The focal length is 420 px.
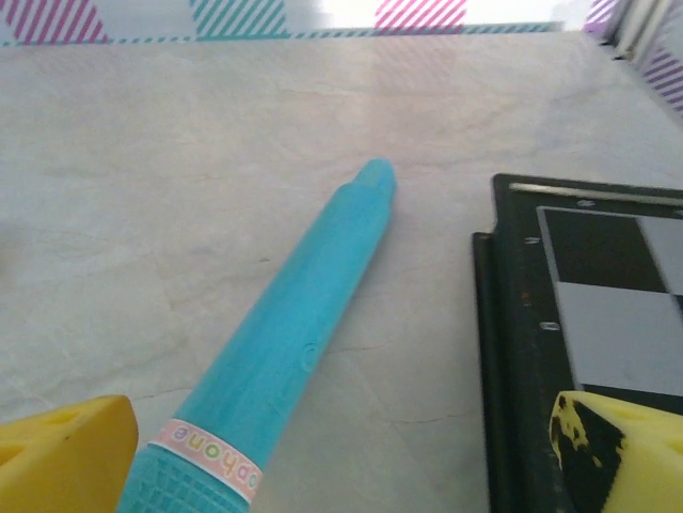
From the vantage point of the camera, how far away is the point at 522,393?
5.20 inches

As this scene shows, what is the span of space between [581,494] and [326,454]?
9.3 centimetres

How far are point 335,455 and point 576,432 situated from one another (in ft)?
0.31

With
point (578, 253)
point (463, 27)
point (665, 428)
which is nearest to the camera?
point (665, 428)

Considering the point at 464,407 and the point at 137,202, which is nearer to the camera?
the point at 464,407

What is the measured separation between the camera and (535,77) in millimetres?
334

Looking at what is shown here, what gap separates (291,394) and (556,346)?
0.09 m

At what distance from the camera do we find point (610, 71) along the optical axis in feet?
1.12

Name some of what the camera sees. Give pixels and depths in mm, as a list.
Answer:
- long teal stick [311, 342]: 157 mm

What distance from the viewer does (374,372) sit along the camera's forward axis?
6.92 inches

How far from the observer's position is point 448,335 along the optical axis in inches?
7.35

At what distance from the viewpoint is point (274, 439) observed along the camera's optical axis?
5.40 inches

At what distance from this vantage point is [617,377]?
0.13 m

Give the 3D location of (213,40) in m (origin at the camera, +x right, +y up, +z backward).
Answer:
(-0.121, 0.216, -0.413)

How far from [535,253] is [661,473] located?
0.11 m

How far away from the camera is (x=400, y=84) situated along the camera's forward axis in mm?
327

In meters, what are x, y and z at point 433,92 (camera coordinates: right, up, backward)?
(0.075, 0.127, -0.321)

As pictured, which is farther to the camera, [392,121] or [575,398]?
[392,121]
